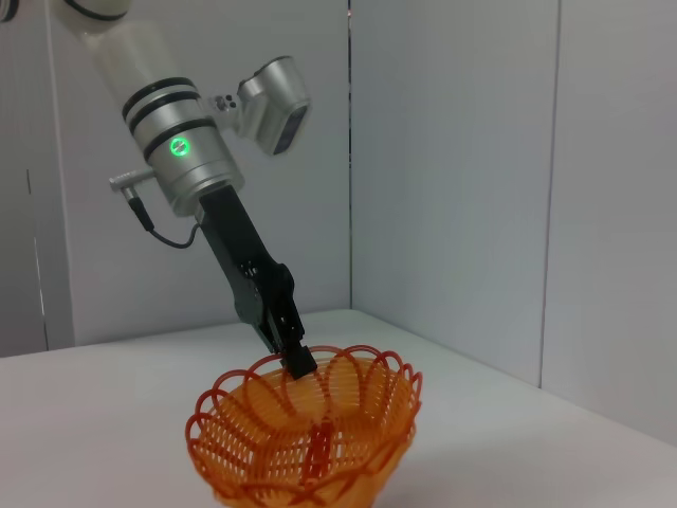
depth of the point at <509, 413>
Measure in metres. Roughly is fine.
0.60 metres
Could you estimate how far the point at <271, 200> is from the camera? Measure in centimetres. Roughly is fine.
93 centimetres
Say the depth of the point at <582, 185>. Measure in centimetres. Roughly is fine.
58 centimetres
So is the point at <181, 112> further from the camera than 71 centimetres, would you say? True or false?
False
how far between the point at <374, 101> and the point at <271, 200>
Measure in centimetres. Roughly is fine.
21 centimetres
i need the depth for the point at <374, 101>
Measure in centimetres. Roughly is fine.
90 centimetres
